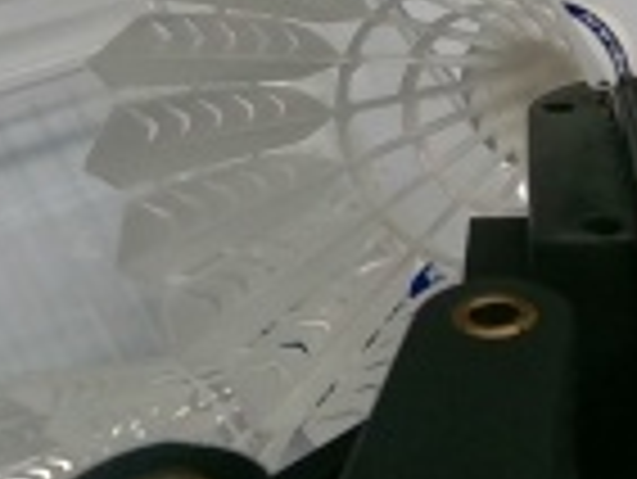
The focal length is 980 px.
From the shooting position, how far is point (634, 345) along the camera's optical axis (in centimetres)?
8.6

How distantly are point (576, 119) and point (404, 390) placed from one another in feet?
0.193

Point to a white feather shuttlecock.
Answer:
[300, 110]

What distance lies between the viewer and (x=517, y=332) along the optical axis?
3.04 inches

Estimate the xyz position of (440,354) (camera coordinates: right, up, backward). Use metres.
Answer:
(0.009, -0.009, -0.075)

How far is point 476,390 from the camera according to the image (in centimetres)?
7.1

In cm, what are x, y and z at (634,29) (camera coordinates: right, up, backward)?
(10.9, 7.4, -32.6)

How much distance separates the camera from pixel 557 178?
9.9 centimetres

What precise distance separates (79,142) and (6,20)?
0.051 metres

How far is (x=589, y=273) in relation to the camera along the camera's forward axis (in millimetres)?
86

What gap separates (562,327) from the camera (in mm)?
77

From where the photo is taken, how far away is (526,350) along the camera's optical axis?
7.5 cm

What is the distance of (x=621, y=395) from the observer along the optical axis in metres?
0.086

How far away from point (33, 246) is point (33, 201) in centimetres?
1.4
